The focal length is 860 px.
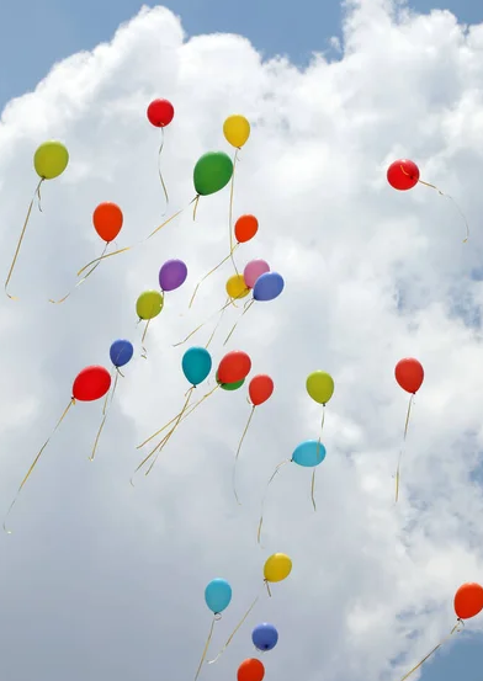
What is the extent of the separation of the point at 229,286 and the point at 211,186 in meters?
2.24

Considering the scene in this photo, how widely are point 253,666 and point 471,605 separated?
3649 millimetres

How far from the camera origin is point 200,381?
13434 mm

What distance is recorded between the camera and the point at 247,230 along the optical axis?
1497 centimetres

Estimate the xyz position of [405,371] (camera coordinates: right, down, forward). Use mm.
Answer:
(2752, 515, 14410)

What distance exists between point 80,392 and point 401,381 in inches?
209

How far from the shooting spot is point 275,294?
14.3 meters

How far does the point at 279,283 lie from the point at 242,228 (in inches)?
54.4

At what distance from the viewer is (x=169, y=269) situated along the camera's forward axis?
14.2 metres

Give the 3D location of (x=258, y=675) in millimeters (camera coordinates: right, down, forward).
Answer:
(270, 5455, 14063)

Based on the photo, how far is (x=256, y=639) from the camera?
47.0ft

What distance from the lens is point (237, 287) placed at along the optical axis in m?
14.9

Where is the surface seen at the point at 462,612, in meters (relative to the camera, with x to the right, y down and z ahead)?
(3.34, 4.11, 13.07)

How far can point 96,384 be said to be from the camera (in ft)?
43.9

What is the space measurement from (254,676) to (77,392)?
5452 mm

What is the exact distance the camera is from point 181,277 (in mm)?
14322

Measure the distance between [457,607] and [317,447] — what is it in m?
3.26

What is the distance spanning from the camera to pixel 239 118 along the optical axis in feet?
46.7
